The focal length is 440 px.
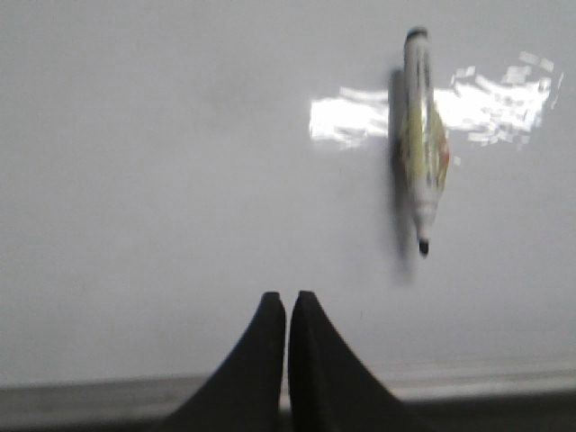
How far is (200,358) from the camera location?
238 millimetres

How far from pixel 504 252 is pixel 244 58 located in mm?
199

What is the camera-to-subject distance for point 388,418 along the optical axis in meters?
0.06

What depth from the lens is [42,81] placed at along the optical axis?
0.28 m

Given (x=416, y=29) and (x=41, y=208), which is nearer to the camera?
(x=41, y=208)

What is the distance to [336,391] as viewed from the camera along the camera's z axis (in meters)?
0.07

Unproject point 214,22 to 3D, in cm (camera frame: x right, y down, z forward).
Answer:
(-4.9, -11.6, 29.7)

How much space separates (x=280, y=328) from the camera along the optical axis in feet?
0.30

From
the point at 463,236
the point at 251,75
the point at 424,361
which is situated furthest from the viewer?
the point at 251,75

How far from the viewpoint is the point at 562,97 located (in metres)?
0.29

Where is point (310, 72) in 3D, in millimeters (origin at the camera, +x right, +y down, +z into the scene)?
(14, -81, 288)

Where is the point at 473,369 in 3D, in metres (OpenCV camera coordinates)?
(0.098, 0.090, 0.236)

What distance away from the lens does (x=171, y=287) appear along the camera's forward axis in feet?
0.81

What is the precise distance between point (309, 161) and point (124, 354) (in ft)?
0.49

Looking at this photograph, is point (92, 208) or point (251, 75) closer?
point (92, 208)

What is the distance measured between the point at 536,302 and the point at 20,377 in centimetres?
28.1

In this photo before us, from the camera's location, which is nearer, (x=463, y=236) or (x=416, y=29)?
(x=463, y=236)

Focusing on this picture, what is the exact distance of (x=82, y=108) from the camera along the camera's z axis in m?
0.28

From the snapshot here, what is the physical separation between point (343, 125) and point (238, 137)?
0.07 meters

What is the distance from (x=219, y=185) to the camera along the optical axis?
266 millimetres

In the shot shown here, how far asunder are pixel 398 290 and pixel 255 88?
15.1 centimetres

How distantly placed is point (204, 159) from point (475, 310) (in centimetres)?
17.8

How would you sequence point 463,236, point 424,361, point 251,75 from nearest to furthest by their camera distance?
1. point 424,361
2. point 463,236
3. point 251,75
